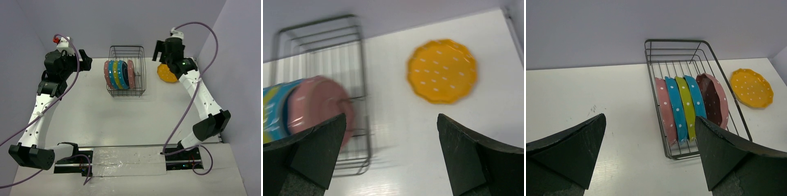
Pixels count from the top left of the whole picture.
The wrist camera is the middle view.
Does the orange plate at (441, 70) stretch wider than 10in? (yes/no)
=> no
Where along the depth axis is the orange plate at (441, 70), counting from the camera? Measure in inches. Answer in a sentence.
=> It's about 18.9in away.
